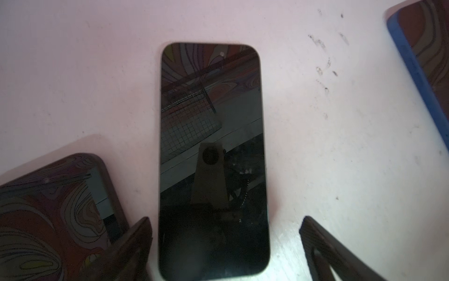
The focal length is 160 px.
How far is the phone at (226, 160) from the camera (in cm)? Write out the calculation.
Physical size ≈ 7.1 cm
Edges: (160, 162), (264, 159)
Size in pixels = √((264 − 160)² + (162 − 159)²) = 104 px
Depth = focal length × physical size / size in pixels = 160 × 7.1 / 104 = 10.9 cm
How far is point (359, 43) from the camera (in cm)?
14.2
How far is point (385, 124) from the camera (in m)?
0.13
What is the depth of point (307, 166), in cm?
12.1
